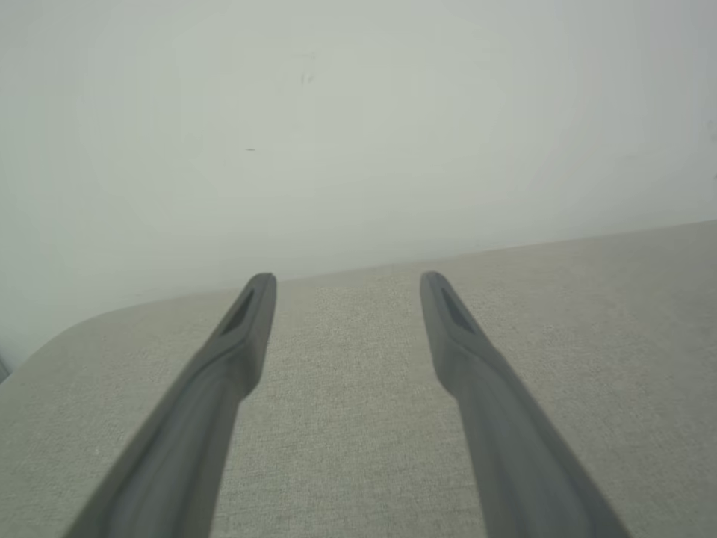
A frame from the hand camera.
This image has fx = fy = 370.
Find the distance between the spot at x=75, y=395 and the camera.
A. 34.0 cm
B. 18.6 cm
A.
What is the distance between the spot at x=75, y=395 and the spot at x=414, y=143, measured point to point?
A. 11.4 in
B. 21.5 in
B.
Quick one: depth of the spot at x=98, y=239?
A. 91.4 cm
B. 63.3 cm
B.
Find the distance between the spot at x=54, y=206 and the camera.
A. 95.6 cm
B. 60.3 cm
B.
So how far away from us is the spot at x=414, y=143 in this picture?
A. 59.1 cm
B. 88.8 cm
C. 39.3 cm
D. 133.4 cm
A.
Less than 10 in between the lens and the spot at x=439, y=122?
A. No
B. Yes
A.
